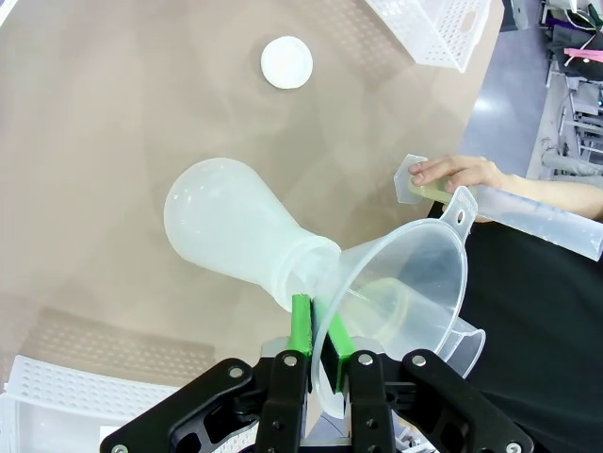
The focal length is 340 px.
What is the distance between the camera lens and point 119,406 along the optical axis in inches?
10.11

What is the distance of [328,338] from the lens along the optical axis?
125 millimetres

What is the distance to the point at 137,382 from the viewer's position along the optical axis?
317mm

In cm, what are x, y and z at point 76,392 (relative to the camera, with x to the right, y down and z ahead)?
(-20.7, 14.6, 24.1)

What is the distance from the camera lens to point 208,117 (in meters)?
0.29

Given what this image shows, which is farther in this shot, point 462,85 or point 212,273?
point 462,85

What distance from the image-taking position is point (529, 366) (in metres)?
0.35

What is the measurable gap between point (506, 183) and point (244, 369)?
0.41 metres

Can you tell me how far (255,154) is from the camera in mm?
329

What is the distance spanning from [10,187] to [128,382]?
22.9 centimetres

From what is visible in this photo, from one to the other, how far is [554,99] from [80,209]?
4.59 meters

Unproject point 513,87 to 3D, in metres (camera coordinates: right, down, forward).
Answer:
(1.795, -1.240, 2.364)

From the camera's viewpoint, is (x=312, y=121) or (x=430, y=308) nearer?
(x=430, y=308)

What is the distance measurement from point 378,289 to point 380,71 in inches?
11.98

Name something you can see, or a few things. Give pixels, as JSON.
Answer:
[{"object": "clear funnel", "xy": [406, 284]}]

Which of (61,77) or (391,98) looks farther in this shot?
(391,98)

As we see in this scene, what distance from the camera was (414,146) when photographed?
45.7cm

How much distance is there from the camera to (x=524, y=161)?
9.367 ft
